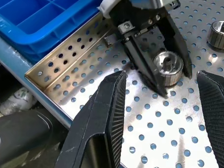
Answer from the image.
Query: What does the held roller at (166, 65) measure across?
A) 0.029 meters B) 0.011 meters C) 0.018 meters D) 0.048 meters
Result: A) 0.029 meters
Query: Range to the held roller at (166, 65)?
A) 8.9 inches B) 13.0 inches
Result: A) 8.9 inches
